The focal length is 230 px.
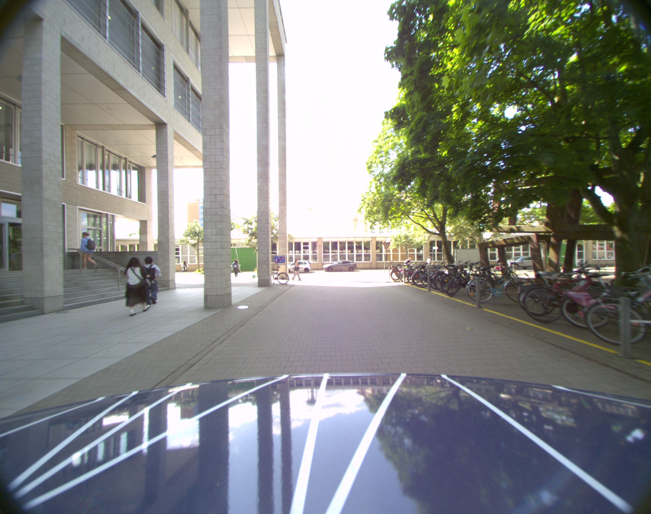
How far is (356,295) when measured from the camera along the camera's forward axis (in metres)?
9.84

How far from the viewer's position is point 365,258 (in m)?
34.2

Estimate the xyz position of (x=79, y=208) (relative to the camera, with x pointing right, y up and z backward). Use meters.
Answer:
(-13.89, 2.88, -12.83)

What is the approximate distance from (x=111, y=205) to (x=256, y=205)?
1053 cm

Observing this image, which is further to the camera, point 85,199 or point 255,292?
point 85,199

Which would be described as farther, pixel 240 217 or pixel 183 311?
pixel 240 217

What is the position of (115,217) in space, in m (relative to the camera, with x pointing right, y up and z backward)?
(-14.02, 2.75, -15.14)

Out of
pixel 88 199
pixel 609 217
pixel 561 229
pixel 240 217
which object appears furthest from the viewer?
pixel 240 217

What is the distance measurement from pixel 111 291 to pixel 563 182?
1508 cm

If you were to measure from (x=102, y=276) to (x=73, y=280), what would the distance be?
1.15 m

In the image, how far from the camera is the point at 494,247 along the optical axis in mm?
10723

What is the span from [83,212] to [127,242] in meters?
24.0

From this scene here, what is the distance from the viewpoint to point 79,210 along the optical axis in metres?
12.8

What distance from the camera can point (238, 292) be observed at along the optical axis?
11172mm

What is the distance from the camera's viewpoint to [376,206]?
1785 centimetres

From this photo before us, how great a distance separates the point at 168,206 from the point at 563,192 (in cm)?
1533

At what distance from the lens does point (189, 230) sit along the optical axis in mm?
29707

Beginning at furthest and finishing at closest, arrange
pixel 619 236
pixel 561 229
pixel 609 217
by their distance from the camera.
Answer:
pixel 561 229, pixel 609 217, pixel 619 236

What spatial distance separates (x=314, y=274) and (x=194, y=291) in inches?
542

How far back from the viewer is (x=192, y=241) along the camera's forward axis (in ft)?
107

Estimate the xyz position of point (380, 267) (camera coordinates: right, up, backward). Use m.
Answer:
(7.73, -1.18, -33.07)

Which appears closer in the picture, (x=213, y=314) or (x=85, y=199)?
(x=213, y=314)

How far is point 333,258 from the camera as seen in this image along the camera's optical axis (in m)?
33.8
